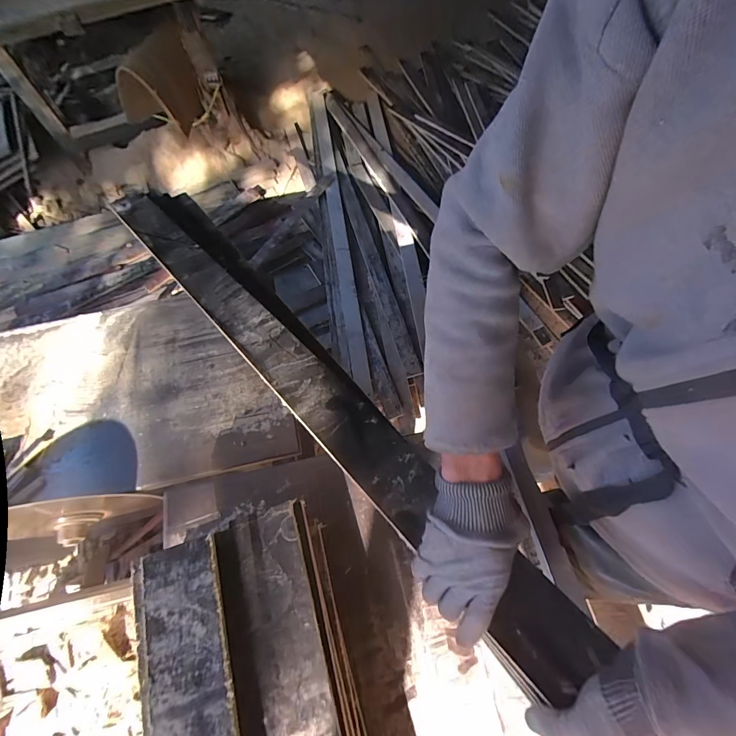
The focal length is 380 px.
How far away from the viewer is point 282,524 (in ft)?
1.63

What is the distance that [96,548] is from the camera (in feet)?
3.31

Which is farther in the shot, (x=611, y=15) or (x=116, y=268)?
(x=116, y=268)

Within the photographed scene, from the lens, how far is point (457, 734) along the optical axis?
48.2 centimetres

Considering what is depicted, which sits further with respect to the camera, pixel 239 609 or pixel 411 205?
pixel 411 205

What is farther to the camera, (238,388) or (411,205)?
(411,205)

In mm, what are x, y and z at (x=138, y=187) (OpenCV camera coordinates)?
(-1164, -918, 1921)

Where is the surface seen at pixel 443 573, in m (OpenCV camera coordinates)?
(0.076, 0.205, 0.378)

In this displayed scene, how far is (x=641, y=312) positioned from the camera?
263mm

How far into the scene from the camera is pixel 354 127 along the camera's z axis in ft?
7.03

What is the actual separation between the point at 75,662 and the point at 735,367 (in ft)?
2.72

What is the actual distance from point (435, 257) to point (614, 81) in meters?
0.18

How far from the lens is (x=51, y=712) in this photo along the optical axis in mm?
535

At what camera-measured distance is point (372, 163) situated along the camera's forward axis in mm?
1950

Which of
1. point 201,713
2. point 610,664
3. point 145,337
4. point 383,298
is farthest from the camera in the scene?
point 383,298

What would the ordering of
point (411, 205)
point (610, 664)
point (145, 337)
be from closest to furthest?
point (610, 664) → point (145, 337) → point (411, 205)

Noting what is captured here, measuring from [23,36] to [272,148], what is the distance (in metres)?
1.10

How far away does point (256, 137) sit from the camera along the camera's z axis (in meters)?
2.10

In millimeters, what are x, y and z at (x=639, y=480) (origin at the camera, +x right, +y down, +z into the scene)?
(261, 108, 363)

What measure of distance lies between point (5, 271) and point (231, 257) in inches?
57.43

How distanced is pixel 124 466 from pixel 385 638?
485 mm

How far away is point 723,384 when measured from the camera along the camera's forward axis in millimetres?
191

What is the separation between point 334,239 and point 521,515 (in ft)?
5.02
